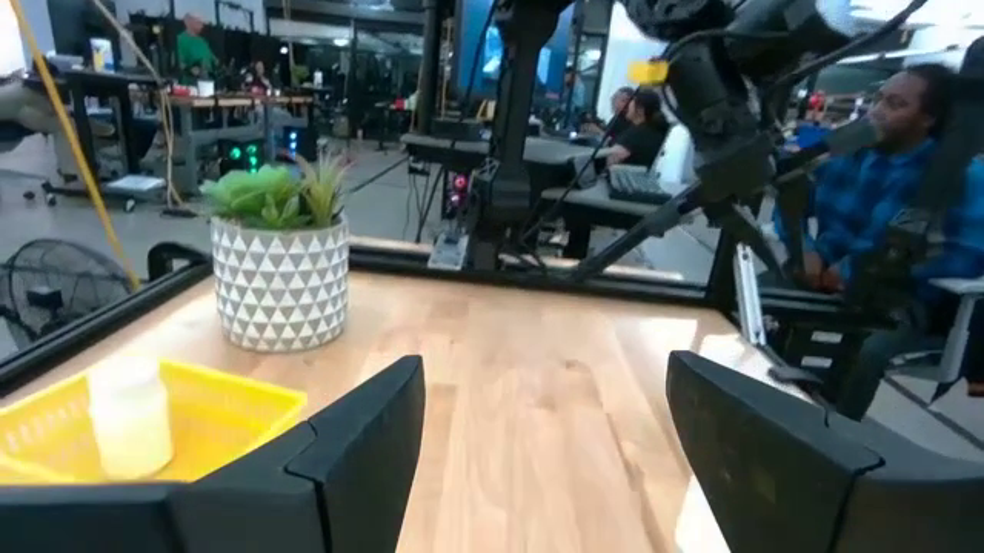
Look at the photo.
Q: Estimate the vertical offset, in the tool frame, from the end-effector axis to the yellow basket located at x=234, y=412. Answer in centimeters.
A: 15.0 down
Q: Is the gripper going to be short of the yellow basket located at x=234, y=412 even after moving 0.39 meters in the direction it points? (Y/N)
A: N
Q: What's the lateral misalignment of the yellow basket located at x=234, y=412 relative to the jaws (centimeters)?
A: 19.5 left
